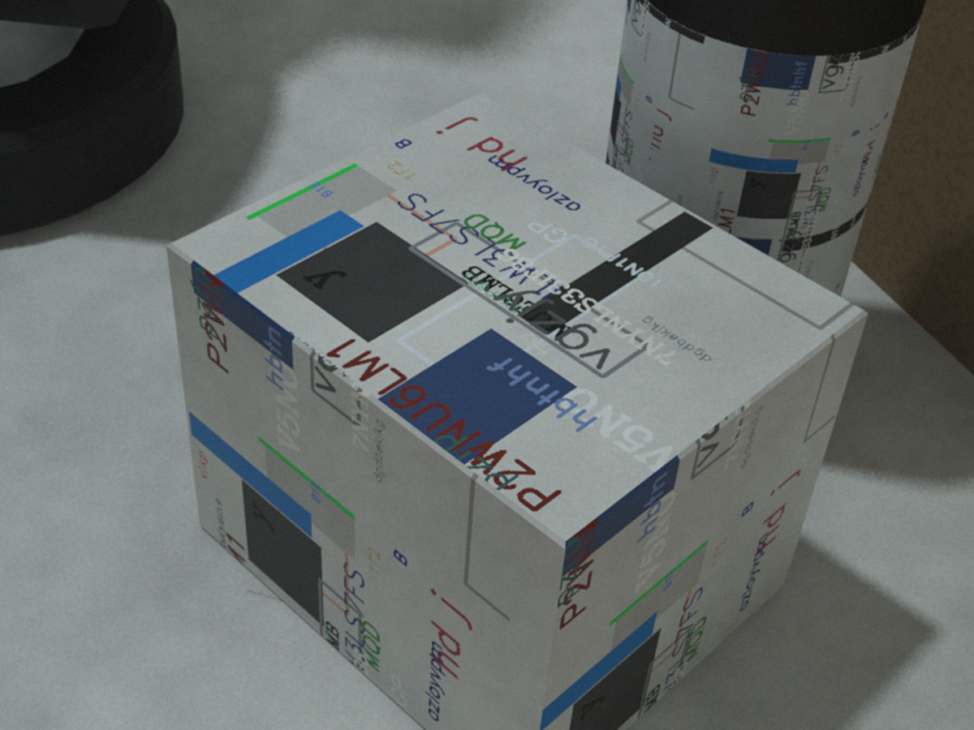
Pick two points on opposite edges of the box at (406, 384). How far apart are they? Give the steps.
Actual size ≈ 16.4 cm
Endpoints: (166, 247), (774, 593)
Apparent size = sqrt((774 - 166)^2 + (593 - 247)^2) = 700 px
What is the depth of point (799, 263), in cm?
34.6
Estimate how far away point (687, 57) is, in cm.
31.5
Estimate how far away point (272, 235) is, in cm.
29.6
